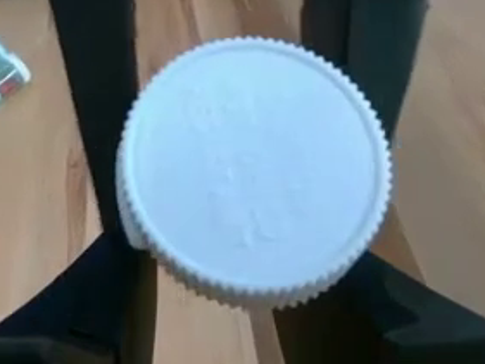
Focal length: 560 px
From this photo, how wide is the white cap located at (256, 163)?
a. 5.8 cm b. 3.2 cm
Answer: b
